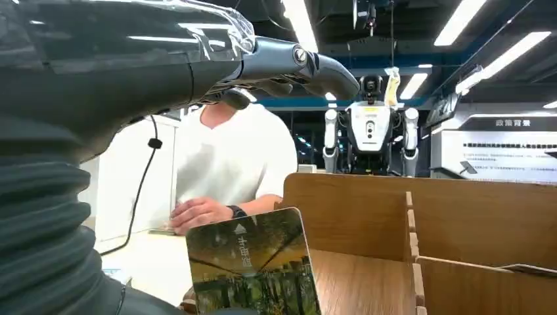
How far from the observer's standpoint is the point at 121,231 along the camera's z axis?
1.568 feet

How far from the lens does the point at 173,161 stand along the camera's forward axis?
2.040ft
